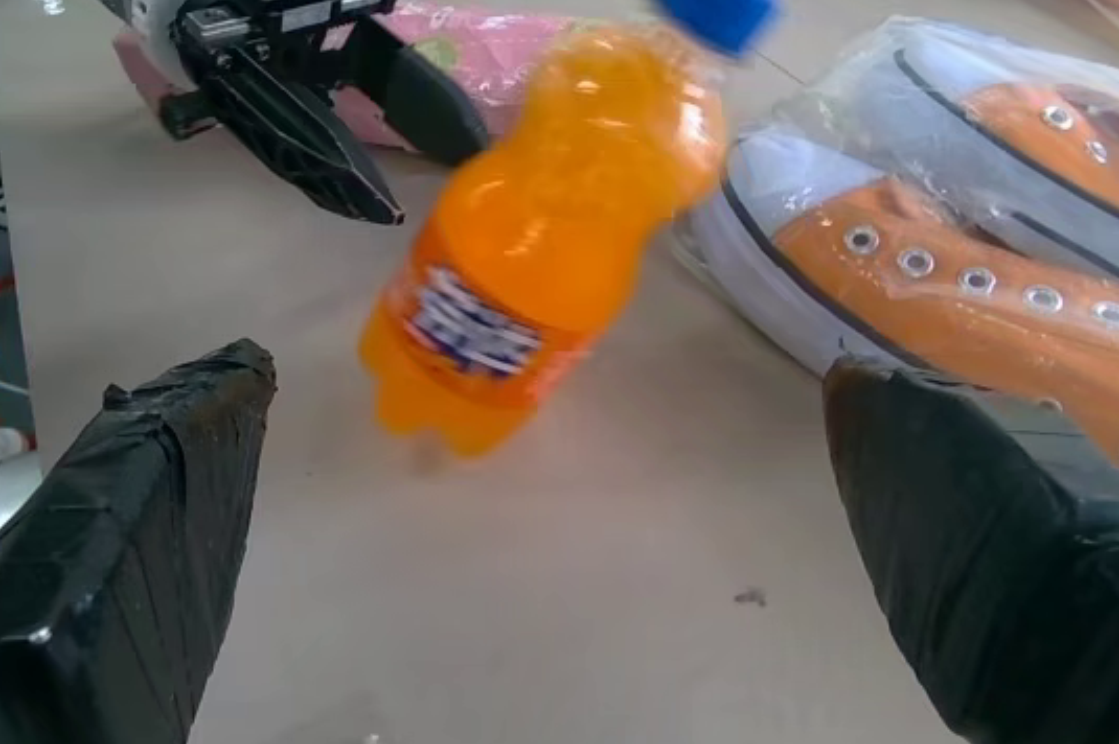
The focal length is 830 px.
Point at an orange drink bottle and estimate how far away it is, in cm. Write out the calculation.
Location: (519, 270)
Endpoints: (497, 145), (640, 253)
Apparent size = √((640 − 497)² + (253 − 145)²) = 179 px
True size ≈ 4.4 cm
Depth = focal length × true size / apparent size = 830 × 4.4 / 179 = 20.4 cm
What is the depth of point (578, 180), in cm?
19.1
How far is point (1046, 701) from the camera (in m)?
0.064
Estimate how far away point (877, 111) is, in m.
0.300
